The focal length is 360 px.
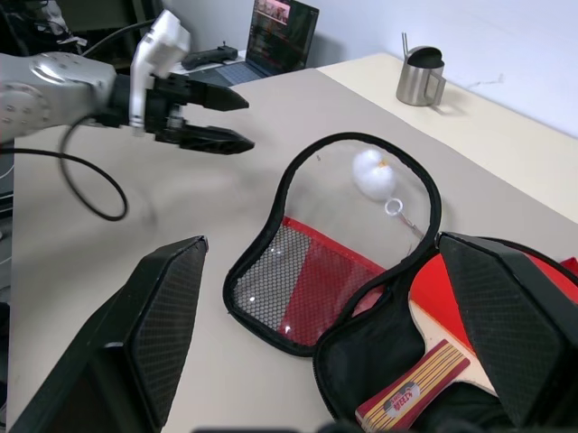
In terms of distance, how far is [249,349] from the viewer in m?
0.303

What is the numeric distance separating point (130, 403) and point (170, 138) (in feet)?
1.045

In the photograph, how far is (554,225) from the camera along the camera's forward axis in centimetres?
41.8

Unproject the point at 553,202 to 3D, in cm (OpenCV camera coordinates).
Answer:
(34.5, -1.9, 44.8)

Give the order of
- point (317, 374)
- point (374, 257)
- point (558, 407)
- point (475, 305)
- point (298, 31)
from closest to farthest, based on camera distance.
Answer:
point (558, 407)
point (475, 305)
point (317, 374)
point (374, 257)
point (298, 31)

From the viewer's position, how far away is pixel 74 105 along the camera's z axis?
31.9 cm

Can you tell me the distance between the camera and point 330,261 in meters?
0.360

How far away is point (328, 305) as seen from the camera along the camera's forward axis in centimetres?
32.8

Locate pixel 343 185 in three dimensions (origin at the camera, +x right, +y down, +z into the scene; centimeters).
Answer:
(7.7, -4.1, 46.3)

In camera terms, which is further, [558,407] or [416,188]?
[416,188]

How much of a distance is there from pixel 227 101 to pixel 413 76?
0.387 meters

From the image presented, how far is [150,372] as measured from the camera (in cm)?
6.5

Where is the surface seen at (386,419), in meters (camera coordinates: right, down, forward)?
(0.073, 0.144, 0.248)

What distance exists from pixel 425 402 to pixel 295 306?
130 mm

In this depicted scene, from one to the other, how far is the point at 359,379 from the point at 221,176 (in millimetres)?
305

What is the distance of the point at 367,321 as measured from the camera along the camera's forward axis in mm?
311

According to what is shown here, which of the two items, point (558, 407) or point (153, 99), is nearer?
point (558, 407)

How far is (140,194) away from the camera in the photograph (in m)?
0.447

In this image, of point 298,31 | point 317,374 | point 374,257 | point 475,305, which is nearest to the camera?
point 475,305

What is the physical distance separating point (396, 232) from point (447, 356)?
0.506 ft

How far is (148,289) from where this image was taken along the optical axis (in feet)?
0.227

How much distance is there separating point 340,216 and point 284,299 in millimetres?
136
